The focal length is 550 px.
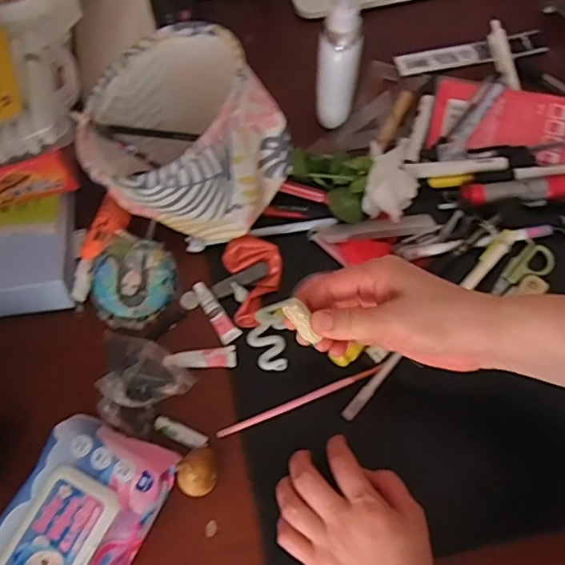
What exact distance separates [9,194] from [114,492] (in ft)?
0.961

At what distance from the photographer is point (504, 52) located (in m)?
0.611

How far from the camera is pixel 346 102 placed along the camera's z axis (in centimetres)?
57.0

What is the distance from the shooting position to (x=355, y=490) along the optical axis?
0.422 m

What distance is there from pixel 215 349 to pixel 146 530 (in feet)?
0.535

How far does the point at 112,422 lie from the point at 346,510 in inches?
8.23

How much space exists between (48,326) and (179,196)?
0.204 metres

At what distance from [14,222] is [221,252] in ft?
0.651

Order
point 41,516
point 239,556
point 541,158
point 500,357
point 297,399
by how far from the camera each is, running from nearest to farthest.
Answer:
point 500,357 → point 41,516 → point 239,556 → point 297,399 → point 541,158

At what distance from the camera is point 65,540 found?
0.405m

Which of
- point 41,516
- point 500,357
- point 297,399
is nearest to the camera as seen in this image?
point 500,357

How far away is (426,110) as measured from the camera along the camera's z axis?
1.947 feet

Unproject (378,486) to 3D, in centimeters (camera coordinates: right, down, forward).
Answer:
(7.7, 16.4, 44.0)

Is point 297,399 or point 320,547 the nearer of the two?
point 320,547

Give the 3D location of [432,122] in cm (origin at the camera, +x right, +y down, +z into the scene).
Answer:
(16.2, -17.3, 59.0)

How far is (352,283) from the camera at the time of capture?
377 millimetres

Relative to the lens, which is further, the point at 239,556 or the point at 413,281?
the point at 239,556

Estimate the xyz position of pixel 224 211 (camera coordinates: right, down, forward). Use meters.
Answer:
(-0.052, -0.064, 0.494)

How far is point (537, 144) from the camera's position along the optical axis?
1.891 feet

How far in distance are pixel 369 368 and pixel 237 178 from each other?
0.681 feet

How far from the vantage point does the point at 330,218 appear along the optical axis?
1.804ft

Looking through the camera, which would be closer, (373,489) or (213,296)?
(373,489)

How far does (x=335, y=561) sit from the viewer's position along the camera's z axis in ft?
1.382
